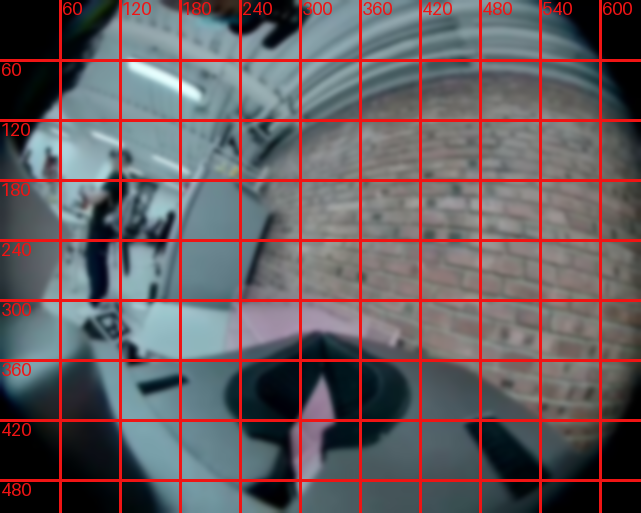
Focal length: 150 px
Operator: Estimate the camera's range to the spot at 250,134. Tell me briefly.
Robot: Approximately 62.4 in.
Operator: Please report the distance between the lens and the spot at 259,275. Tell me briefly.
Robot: Looks like 40.4 in.
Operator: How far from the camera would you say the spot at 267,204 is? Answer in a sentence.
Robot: The camera is 40.1 in from the spot at 267,204.
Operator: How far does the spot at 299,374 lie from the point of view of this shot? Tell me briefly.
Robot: Around 3.0 in.
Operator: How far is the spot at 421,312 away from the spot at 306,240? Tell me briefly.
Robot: roughly 23.4 in
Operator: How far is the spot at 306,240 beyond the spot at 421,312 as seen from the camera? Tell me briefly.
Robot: About 16.0 in.
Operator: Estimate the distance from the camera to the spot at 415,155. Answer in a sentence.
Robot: I'd say 19.4 in.
